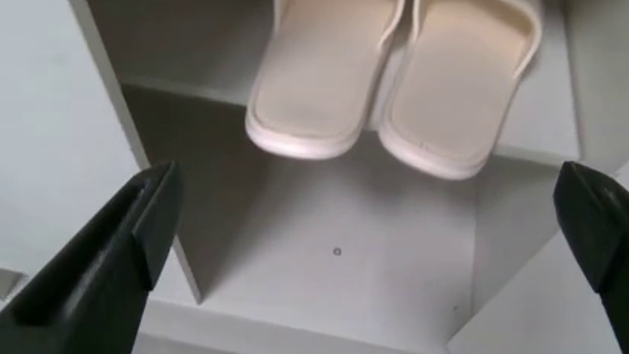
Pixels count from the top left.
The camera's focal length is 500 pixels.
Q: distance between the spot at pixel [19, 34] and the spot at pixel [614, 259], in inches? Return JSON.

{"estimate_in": 8.6}

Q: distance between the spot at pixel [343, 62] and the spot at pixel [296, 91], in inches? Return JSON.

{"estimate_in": 1.4}

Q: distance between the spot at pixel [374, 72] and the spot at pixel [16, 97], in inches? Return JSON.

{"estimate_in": 7.4}

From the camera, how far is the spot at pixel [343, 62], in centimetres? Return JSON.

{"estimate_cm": 30.7}

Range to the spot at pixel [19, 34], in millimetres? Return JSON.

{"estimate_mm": 204}

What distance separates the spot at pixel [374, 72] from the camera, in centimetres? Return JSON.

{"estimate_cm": 30.3}

